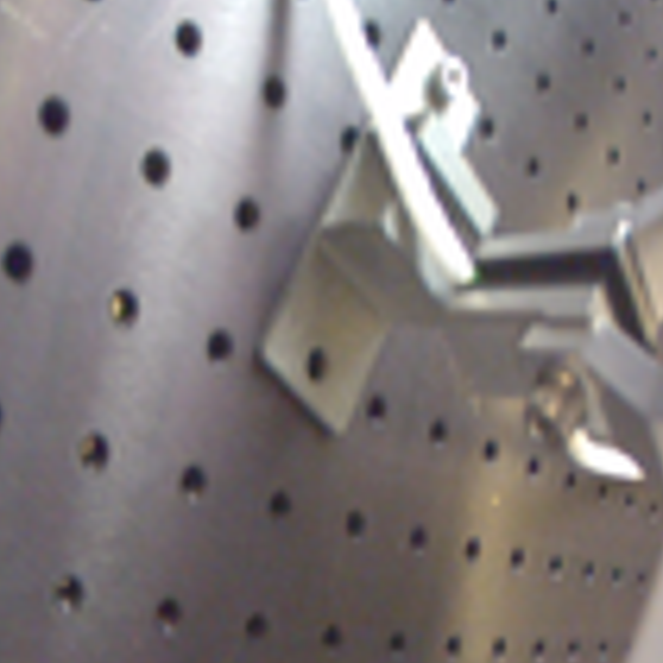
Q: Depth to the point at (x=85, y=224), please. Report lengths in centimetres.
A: 13.5 centimetres, roughly.
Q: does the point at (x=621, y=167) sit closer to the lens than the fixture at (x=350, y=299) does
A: No.
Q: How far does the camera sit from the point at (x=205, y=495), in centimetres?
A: The point at (x=205, y=495) sits about 15.4 centimetres away.
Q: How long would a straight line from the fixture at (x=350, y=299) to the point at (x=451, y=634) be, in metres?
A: 0.092 metres or so.
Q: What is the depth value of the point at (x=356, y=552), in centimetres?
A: That's 18.1 centimetres.
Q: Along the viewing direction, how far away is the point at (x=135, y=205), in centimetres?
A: I'd say 14.2 centimetres.
